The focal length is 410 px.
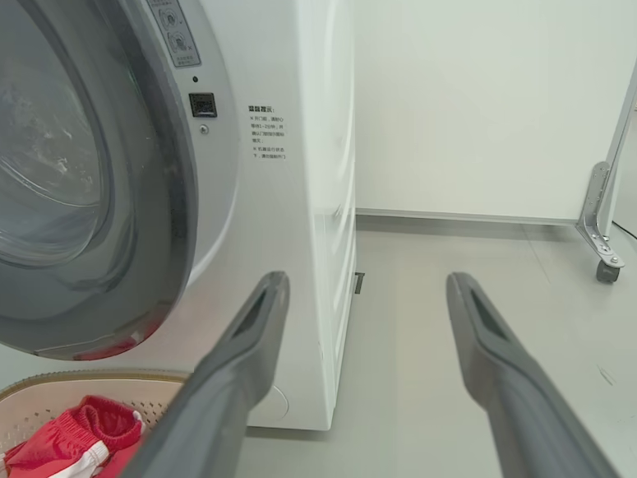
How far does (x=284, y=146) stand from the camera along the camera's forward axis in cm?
31.6

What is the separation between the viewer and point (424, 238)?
0.96 metres

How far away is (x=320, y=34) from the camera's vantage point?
338mm

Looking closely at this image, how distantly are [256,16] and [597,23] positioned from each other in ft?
2.30

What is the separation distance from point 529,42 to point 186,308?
2.385 feet

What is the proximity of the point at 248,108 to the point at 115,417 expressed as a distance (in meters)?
0.38

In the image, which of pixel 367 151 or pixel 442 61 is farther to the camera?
pixel 367 151

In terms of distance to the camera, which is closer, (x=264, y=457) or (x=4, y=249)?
(x=4, y=249)

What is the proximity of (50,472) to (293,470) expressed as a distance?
0.25 meters

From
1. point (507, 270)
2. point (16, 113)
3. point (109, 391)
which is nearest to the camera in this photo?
point (16, 113)

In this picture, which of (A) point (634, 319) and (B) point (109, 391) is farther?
(A) point (634, 319)

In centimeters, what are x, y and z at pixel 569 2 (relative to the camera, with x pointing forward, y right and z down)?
(66.1, 43.0, -40.9)

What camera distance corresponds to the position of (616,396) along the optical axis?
0.54 m

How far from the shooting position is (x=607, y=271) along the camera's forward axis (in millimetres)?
762

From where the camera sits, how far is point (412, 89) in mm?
788

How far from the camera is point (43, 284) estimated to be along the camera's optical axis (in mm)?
388

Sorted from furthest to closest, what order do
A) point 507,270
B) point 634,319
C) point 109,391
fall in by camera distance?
point 507,270 → point 634,319 → point 109,391

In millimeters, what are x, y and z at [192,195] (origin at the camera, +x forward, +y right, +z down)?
(265, -80, -28)

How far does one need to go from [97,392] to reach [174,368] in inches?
3.74

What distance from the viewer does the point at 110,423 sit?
0.45m

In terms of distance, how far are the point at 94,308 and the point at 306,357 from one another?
0.20 meters

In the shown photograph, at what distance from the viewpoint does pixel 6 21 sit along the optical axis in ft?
1.13

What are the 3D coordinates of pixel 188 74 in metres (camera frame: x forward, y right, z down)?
(0.314, -0.098, -0.124)
